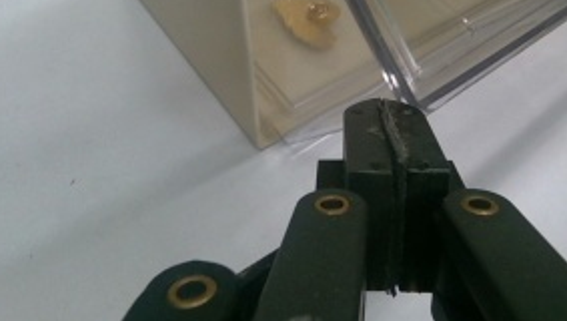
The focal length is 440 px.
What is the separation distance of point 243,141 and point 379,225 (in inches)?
4.28

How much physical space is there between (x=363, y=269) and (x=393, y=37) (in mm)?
59

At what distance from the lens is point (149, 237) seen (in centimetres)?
16.1

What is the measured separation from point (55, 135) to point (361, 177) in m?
0.140

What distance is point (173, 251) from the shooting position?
0.159m

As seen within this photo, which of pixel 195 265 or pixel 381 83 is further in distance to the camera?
pixel 381 83

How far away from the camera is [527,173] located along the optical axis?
7.44 inches

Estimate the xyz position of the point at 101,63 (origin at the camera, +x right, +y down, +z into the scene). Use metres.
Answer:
(-0.079, -0.043, 0.196)

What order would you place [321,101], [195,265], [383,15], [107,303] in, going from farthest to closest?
[321,101]
[107,303]
[383,15]
[195,265]

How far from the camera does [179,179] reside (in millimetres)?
173

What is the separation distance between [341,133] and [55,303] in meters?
0.120

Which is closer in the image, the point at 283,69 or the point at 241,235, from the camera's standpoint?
the point at 241,235

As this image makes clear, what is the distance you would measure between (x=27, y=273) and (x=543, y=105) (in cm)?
23.4

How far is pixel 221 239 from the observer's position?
16.3cm

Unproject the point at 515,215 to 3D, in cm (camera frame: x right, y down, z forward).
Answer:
(3.9, 0.9, 7.0)

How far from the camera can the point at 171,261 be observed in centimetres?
15.8

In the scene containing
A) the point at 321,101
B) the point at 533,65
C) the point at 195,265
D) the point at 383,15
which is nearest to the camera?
the point at 195,265

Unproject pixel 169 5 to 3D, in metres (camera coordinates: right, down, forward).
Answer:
(-0.047, -0.066, 0.184)

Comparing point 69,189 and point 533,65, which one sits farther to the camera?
point 533,65

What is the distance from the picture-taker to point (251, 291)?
0.068 metres

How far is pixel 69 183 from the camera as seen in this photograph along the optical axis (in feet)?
0.552

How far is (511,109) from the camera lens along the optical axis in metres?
0.207

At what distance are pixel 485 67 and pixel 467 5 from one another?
0.498 ft
